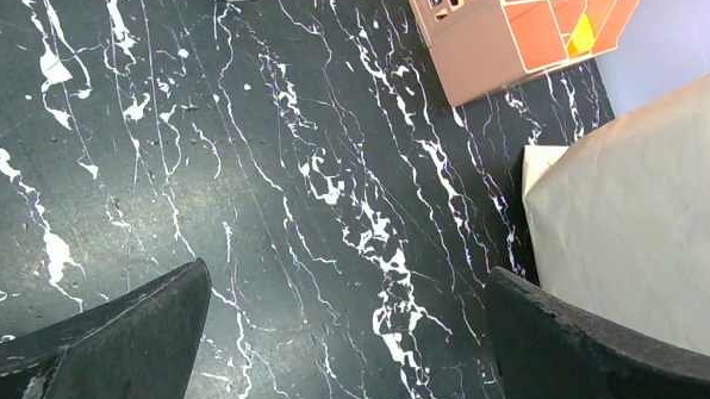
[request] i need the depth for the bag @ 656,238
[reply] about 37.2 cm
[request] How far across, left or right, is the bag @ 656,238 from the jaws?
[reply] 24.8 cm right
